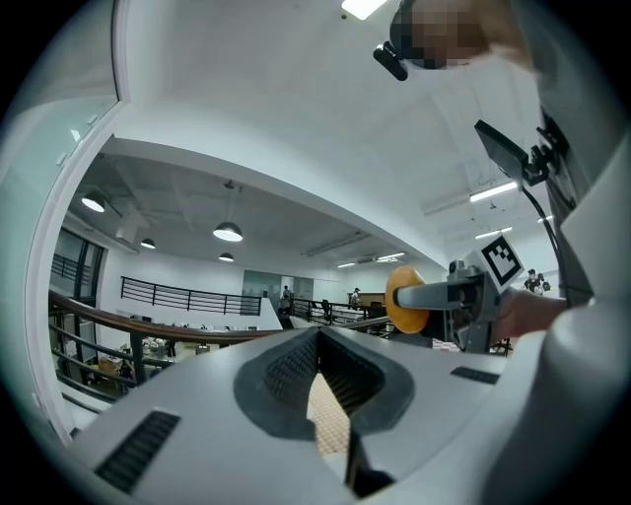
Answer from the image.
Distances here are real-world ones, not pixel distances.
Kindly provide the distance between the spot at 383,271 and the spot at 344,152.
About 567.7 centimeters.
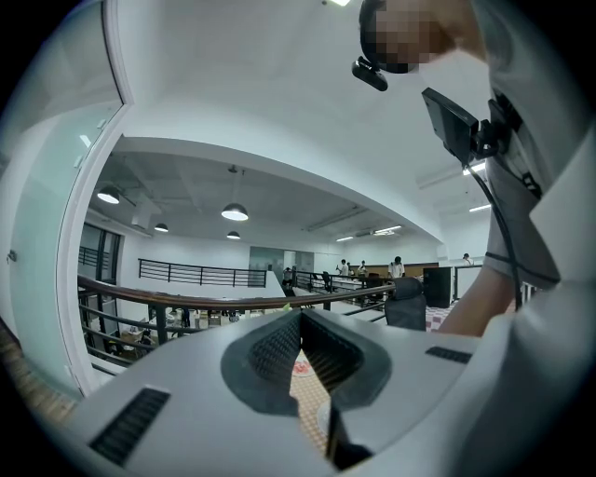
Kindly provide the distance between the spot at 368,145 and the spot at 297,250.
About 573.7 centimeters.
